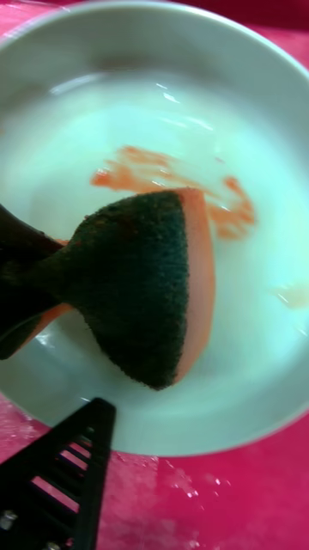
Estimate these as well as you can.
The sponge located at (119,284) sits 3 inches from the camera.
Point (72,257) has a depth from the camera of 3 inches.
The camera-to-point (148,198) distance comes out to 3 inches.
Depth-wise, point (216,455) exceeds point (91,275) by 4 inches.
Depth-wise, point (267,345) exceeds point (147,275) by 2 inches.
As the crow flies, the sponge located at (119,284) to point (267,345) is 3 inches.
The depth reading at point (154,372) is 3 inches.
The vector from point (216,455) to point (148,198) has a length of 6 inches.
